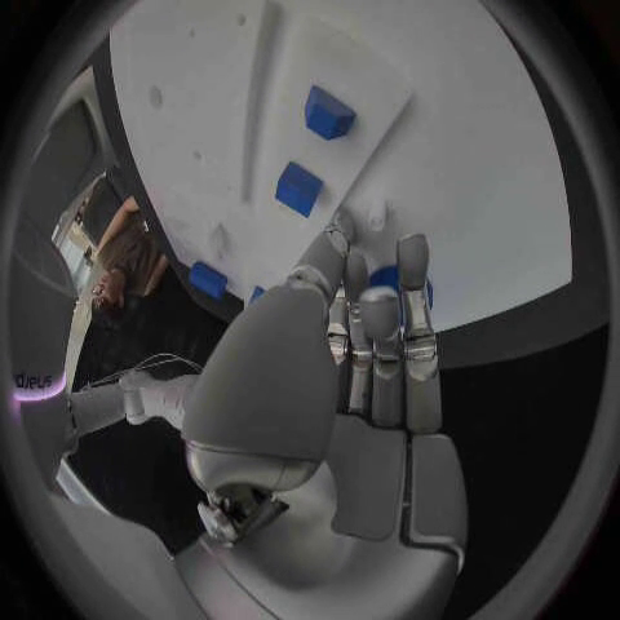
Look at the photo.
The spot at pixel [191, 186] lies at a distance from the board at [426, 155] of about 7.0 inches.
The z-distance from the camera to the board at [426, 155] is 2.4 inches.
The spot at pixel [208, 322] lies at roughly 40.5 inches from the camera.
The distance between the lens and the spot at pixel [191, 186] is 4.8 inches.
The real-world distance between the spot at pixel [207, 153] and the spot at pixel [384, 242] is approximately 5.4 inches.
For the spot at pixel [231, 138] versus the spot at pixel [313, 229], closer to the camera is the spot at pixel [231, 138].
